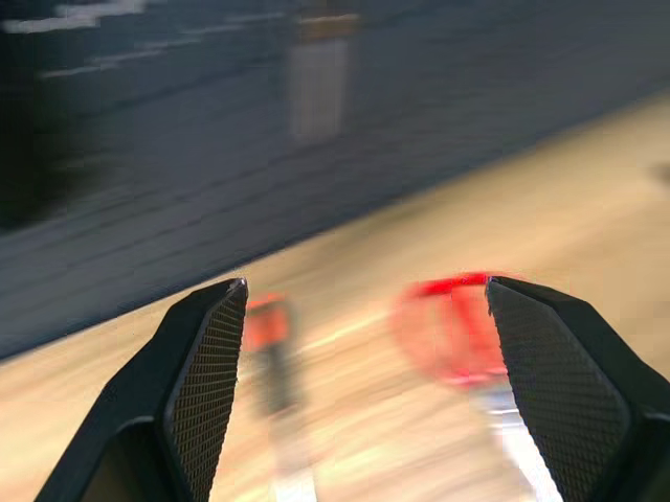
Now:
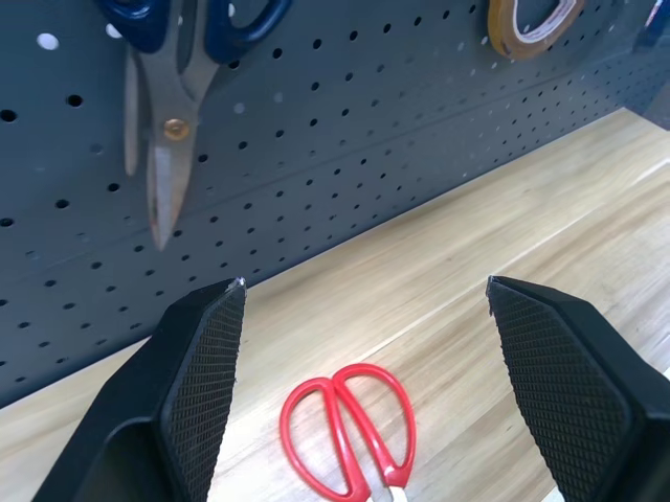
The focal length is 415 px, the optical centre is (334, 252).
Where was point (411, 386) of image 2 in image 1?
hidden
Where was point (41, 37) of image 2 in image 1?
out of view
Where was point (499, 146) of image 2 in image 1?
[638, 79]
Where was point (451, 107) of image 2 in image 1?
[576, 26]
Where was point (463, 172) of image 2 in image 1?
[591, 109]
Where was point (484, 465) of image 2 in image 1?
hidden
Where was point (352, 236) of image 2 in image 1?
[466, 176]
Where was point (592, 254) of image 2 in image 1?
out of view
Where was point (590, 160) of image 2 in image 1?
out of view
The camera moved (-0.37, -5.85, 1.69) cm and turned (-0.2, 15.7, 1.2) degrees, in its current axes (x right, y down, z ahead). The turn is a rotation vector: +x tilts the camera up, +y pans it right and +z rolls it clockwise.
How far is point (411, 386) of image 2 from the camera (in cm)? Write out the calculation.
Same point in image 1: hidden, so can't triangulate
Depth ≈ 29.6 cm
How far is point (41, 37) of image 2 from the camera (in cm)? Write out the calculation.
Same point in image 1: out of view, so can't triangulate
Depth ≈ 14.6 cm
